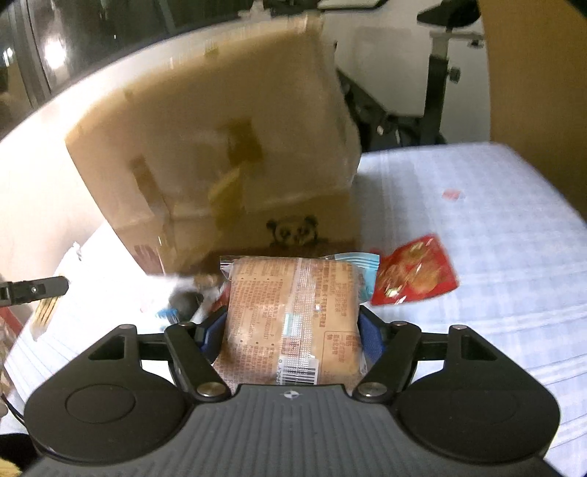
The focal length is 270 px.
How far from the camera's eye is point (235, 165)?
0.662ft

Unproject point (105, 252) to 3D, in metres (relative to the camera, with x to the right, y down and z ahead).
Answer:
(-0.359, 0.016, 0.444)

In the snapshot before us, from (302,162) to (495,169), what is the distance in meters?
0.327

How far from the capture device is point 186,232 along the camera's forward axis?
258mm

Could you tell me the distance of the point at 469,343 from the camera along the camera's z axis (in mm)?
73

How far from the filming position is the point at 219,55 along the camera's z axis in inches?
5.64

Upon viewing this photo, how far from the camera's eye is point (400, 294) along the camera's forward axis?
213mm

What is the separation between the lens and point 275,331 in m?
0.116

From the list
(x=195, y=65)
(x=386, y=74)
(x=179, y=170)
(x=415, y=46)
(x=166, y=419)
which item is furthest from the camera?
(x=386, y=74)

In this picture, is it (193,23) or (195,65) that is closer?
(195,65)

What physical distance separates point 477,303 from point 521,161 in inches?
12.60

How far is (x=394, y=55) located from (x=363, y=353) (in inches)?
54.35

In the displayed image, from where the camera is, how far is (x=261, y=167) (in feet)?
0.654

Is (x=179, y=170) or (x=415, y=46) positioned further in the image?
(x=415, y=46)

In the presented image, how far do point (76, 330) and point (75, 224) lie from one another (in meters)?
0.918

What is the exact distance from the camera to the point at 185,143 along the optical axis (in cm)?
19.5

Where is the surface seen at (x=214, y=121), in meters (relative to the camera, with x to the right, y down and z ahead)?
(-0.056, -0.088, 0.178)

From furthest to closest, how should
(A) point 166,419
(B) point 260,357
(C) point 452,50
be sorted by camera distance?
(C) point 452,50 → (B) point 260,357 → (A) point 166,419

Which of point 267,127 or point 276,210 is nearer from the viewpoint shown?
point 267,127

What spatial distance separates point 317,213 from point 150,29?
1.469 m

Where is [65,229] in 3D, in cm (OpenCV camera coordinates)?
(-98.4, -6.8, 89.3)

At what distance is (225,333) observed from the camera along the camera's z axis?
0.389ft

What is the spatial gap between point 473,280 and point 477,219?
0.297 ft
